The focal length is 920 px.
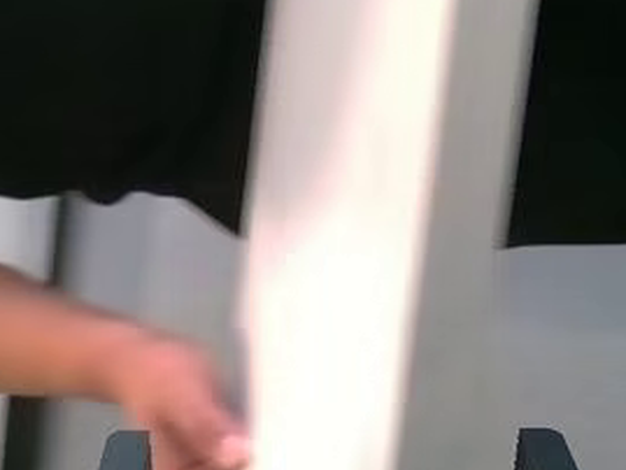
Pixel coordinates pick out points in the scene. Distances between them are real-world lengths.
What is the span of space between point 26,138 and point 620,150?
1.246 feet

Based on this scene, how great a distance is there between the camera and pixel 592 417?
4.471 ft

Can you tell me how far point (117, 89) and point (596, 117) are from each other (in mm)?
304

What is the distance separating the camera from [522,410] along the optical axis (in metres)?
1.344

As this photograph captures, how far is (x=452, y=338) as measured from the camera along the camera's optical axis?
0.175 meters

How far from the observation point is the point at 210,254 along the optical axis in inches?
48.83

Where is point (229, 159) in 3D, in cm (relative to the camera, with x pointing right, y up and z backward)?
(-5.5, 5.0, -59.7)

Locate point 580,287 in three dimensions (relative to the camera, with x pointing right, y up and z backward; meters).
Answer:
(0.385, -0.075, -1.332)

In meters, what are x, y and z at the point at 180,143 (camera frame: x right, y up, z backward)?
(-0.085, 0.059, -0.584)

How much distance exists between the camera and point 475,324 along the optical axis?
0.575ft

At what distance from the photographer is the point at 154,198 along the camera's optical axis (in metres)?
1.217

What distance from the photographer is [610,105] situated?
59.4cm

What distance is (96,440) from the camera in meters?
1.254

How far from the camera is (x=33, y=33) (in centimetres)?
49.9

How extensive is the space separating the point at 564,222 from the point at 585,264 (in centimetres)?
72.2
